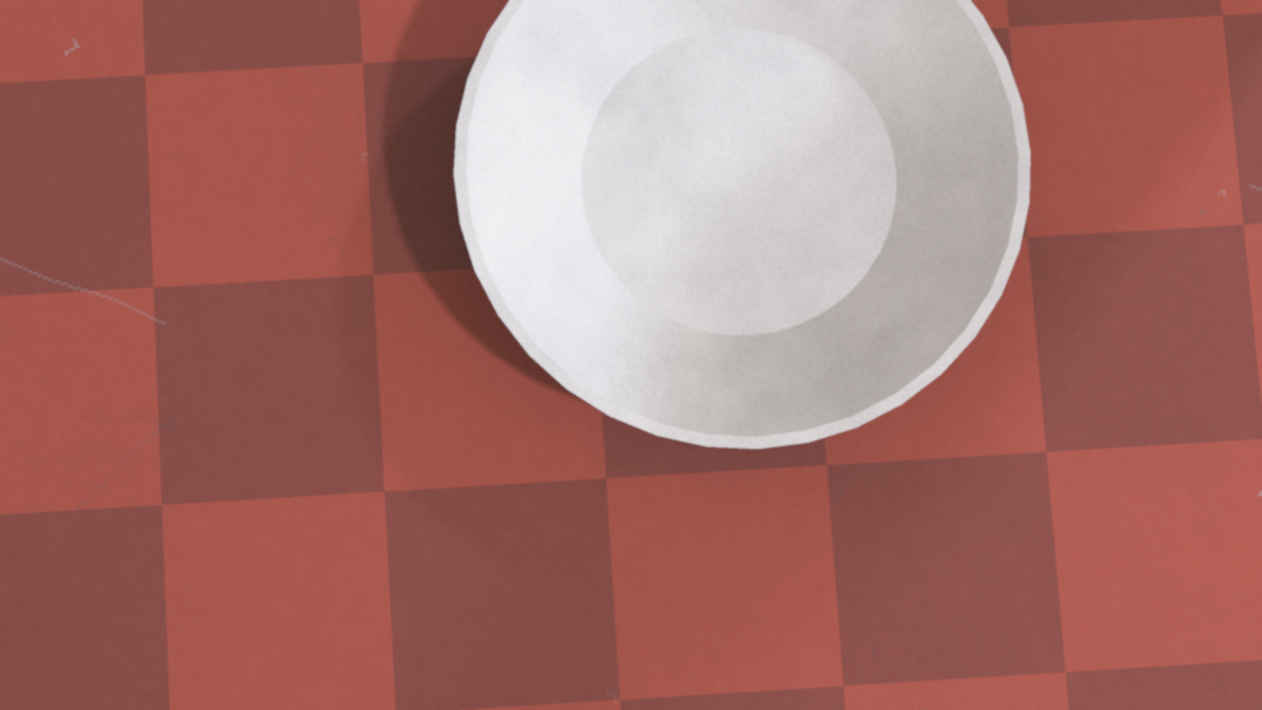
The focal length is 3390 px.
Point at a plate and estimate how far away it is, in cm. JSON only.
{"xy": [742, 203], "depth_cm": 85.9}
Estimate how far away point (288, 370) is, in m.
0.852
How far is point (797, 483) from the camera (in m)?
0.850
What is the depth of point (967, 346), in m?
0.858
